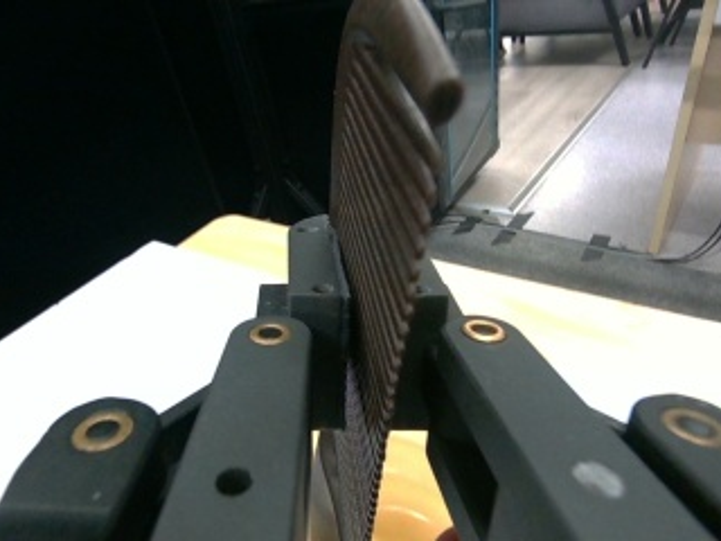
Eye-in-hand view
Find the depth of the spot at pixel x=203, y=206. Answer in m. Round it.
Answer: 1.4
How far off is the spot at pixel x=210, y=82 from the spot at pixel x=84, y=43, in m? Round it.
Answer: 0.3
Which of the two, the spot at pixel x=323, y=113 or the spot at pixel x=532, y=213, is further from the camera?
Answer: spot at pixel x=532, y=213
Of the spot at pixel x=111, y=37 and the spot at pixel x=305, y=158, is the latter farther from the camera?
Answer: yes
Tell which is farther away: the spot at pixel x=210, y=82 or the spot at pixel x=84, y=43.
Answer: spot at pixel x=210, y=82
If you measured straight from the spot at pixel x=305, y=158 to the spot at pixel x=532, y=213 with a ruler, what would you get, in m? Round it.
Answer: 0.8
